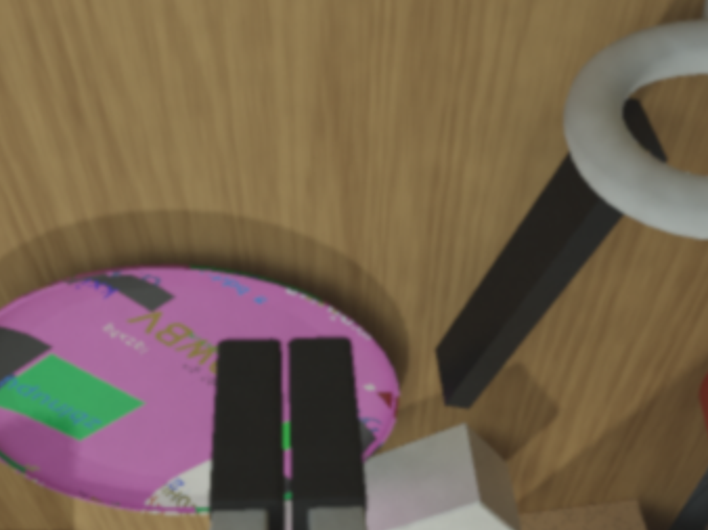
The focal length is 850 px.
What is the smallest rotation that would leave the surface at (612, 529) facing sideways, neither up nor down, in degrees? 0°.
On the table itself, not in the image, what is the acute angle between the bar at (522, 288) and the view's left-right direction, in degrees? 71°.
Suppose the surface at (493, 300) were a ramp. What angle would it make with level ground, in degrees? 90°.
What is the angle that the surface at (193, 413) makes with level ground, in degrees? 0°.
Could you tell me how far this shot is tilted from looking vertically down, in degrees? 48°.
